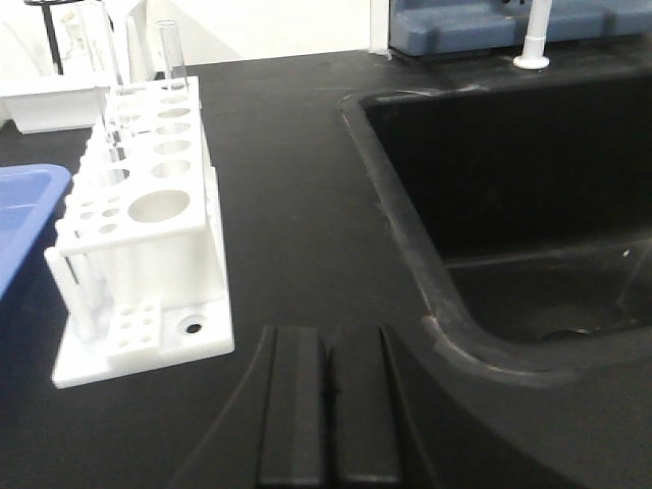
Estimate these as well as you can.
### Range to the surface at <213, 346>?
roughly 29.8 cm

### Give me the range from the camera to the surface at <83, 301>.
roughly 29.6 cm

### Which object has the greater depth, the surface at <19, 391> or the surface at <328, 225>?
the surface at <328, 225>

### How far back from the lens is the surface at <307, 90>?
roughly 67.2 cm

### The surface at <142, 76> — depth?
roughly 63.2 cm

